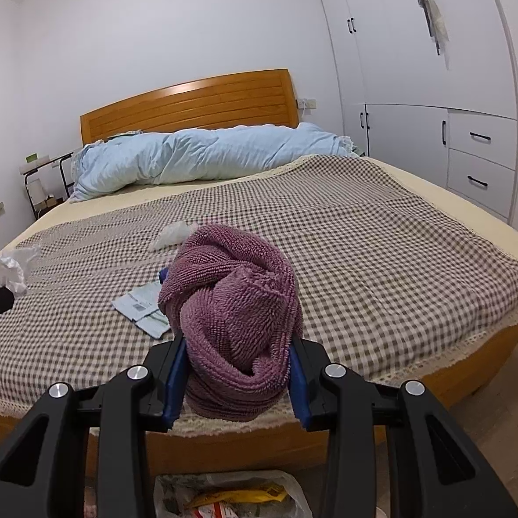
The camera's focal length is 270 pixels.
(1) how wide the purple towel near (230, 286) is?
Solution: 4.7 cm.
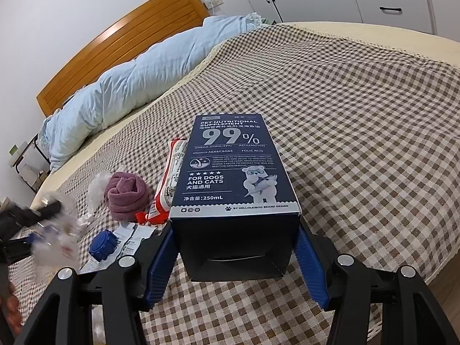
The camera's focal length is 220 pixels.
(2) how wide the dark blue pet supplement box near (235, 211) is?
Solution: 6.4 cm.
